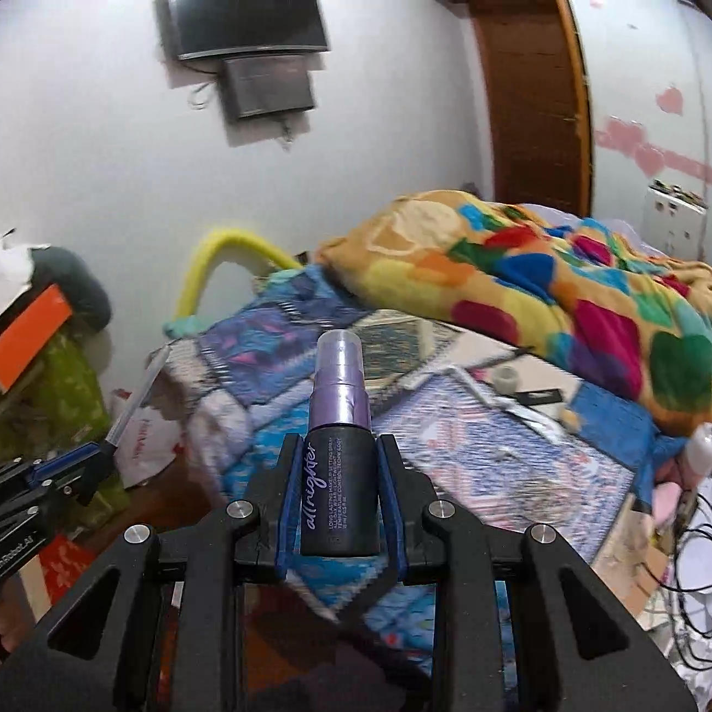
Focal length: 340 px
At what distance from the camera does the dark spray bottle appear?
=> Around 10.3 centimetres
To pick up the dark spray bottle, how wide is it across?
=> Around 2.4 centimetres
